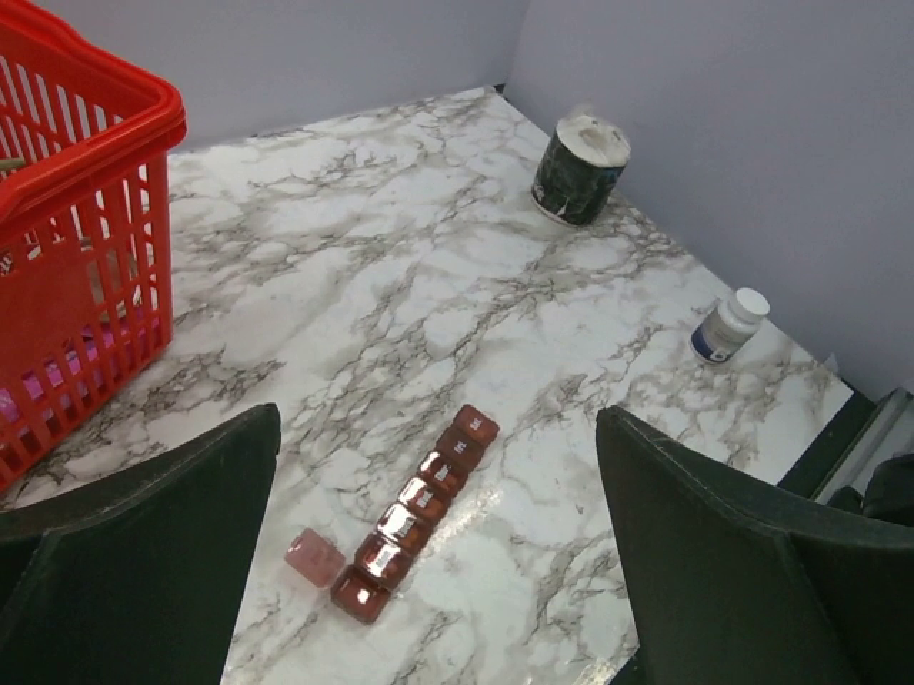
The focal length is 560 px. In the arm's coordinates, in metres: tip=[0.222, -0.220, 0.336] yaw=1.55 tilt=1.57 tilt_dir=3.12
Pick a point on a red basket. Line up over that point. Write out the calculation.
Red basket: pixel (122, 127)
Going straight down, the gripper lands at: (350, 659)
Offset right in the image ≈ -0.167 m
Offset up in the image ≈ 0.208 m
Image right, in the arm's axes = (cos(yaw), sin(yaw)) = (cos(1.55), sin(1.55)) = (0.021, 1.000)
Image up, in the arm's axes = (-sin(yaw), cos(yaw)) = (-1.000, 0.021)
Move = offset right * image right + offset up * image up = -0.167 * (0.021, 1.000) + 0.208 * (-1.000, 0.021) = (-0.212, -0.163) m
Target = tip + move = (0.222, -0.220) + (-0.212, -0.163) = (0.010, -0.383) m
Length of the move = sqrt((-0.212)^2 + (-0.163)^2) = 0.267 m
Lined up before the move (within 0.02 m)? 0.267 >= 0.02, so no
